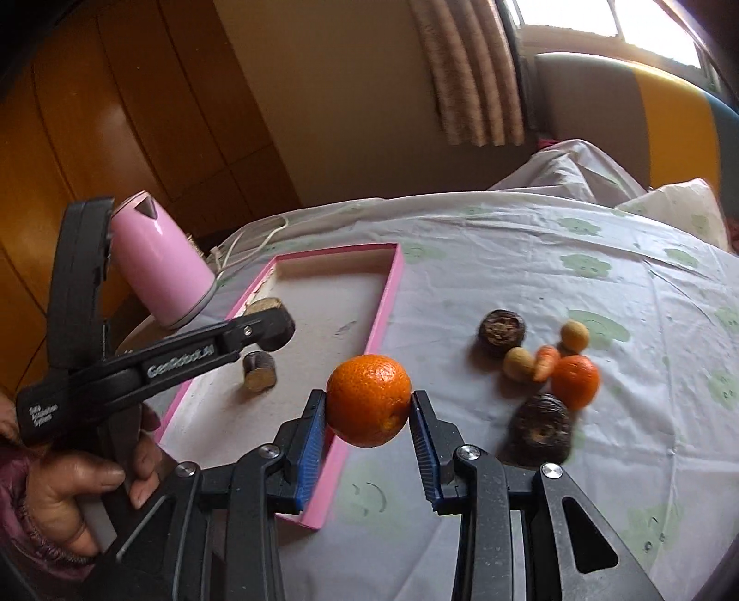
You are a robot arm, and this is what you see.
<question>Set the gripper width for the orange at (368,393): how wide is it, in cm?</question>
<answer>about 3.6 cm</answer>
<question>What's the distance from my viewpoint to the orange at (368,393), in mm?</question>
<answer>about 109 mm</answer>
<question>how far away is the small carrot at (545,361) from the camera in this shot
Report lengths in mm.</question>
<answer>about 176 mm</answer>
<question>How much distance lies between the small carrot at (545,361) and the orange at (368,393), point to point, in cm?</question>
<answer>about 14.5 cm</answer>
